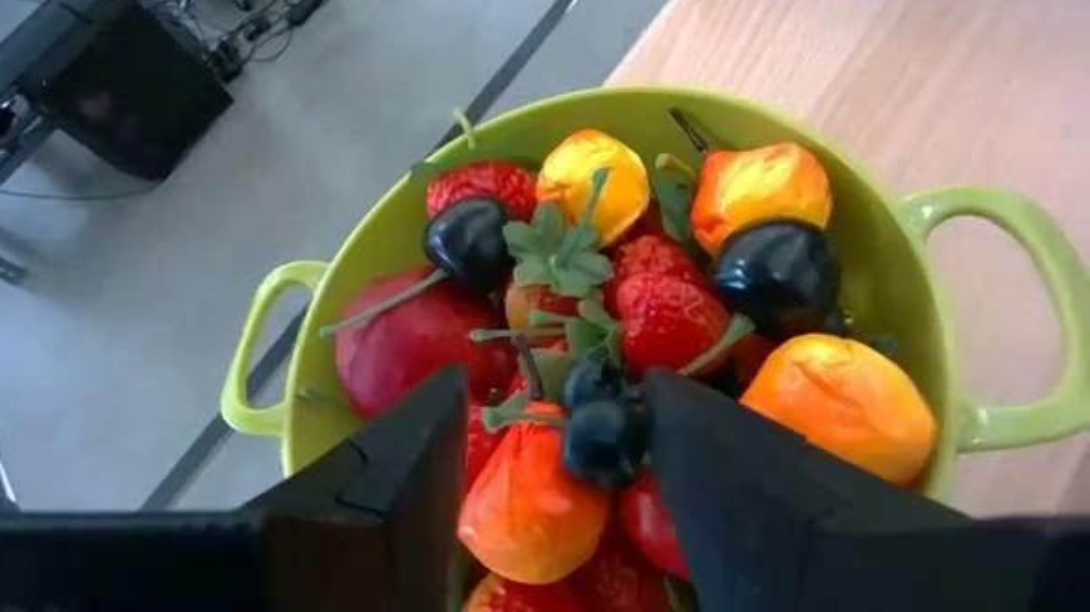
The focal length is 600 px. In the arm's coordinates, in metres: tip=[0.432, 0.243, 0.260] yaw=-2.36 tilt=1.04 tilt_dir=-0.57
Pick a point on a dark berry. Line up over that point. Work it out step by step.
Dark berry: pixel (606, 437)
Where the gripper would land: (572, 411)
Gap right in the image ≈ 0.006 m
Gap up in the image ≈ -0.006 m
Image right, in the arm's axes = (cos(yaw), sin(yaw)) = (cos(-2.36), sin(-2.36)) = (-0.710, -0.704)
Image up, in the arm's axes = (-sin(yaw), cos(yaw)) = (0.704, -0.710)
Move = gap right · image right + gap up · image up = 0.006 · (-0.710, -0.704) + (-0.006) · (0.704, -0.710) = (-0.008, 0.000) m
Goal = tip + move = (0.432, 0.243) + (-0.008, 0.000) = (0.424, 0.243) m
Length of the move = √((-0.008)² + 0.000²) = 0.008 m
Lined up before moving (within 0.02 m)? 0.008 < 0.02, so yes
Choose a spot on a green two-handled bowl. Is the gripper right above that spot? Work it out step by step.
Green two-handled bowl: pixel (369, 263)
Where the gripper would land: (572, 411)
Gap right in the image ≈ -0.060 m
Gap up in the image ≈ 0.062 m
Image right, in the arm's axes = (cos(yaw), sin(yaw)) = (cos(-2.36), sin(-2.36)) = (-0.710, -0.704)
Image up, in the arm's axes = (-sin(yaw), cos(yaw)) = (0.704, -0.710)
Move = gap right · image right + gap up · image up = -0.060 · (-0.710, -0.704) + 0.062 · (0.704, -0.710) = (0.086, -0.002) m
Goal = tip + move = (0.432, 0.243) + (0.086, -0.002) = (0.518, 0.241) m
Length of the move = √(0.086² + (-0.002)²) = 0.086 m
Lined up (within 0.02 m)? 0.086 ≥ 0.02, so no
